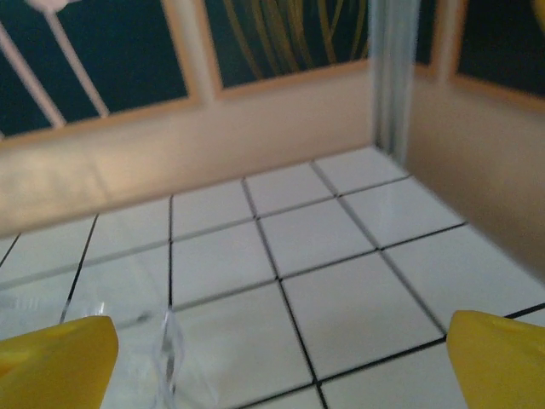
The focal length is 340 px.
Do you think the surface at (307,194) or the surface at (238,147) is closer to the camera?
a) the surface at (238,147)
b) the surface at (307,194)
b)
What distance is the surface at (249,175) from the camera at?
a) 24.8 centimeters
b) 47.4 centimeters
b)
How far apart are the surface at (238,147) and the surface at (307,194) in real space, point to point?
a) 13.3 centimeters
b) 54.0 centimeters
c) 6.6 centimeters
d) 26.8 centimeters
a)
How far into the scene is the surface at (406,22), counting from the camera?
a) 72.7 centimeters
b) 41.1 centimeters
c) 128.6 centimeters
b)
